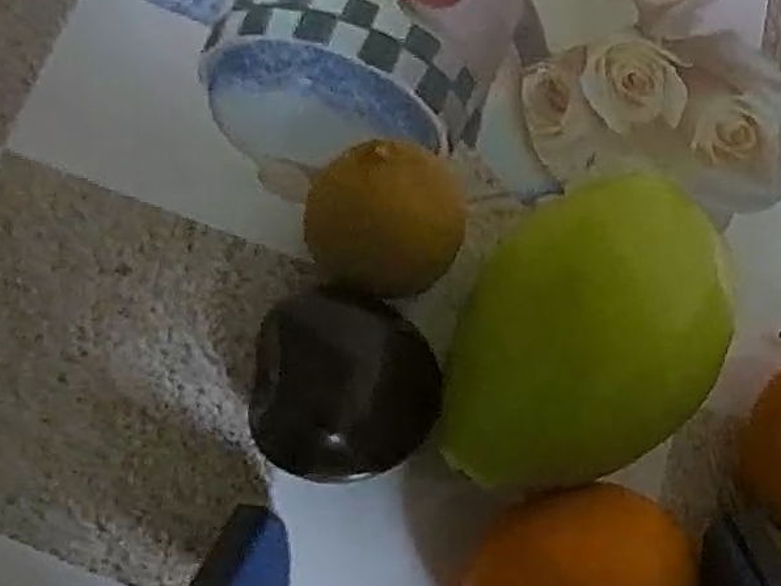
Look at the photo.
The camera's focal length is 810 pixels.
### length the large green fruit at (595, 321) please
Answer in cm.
Judging from the image, the large green fruit at (595, 321) is about 5.3 centimetres long.

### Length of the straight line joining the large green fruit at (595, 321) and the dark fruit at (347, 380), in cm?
The dark fruit at (347, 380) lies at a distance from the large green fruit at (595, 321) of about 3.5 centimetres.

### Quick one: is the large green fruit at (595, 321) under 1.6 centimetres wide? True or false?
false

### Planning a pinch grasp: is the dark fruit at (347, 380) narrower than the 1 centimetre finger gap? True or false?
false

